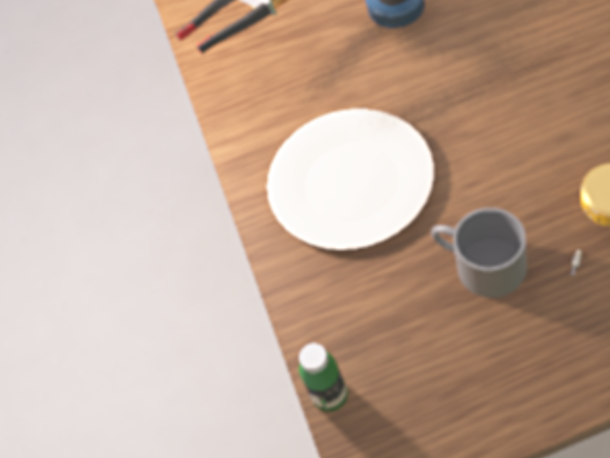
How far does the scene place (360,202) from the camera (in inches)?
58.03

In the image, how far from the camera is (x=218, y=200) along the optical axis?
2302 millimetres

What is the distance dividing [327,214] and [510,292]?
281mm

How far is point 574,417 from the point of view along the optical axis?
1.259 m

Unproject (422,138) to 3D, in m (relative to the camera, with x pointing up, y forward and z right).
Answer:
(0.131, 1.515, 0.170)

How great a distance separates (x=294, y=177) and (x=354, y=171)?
0.086 meters

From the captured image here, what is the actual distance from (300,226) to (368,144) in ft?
0.548

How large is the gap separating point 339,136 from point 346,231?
0.164 m

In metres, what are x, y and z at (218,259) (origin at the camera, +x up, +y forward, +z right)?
(-0.063, 2.222, -0.180)

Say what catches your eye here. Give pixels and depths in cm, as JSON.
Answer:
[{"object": "bottle", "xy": [323, 378], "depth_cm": 125.5}, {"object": "plate", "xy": [350, 179], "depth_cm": 149.7}, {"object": "mug", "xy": [487, 247], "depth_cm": 139.6}]

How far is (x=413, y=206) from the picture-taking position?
1.438 m

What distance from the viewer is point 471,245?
1.403 metres

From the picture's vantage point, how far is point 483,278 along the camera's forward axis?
132.0 cm

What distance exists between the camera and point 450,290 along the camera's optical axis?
137.9 centimetres

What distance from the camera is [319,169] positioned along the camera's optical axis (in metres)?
1.517
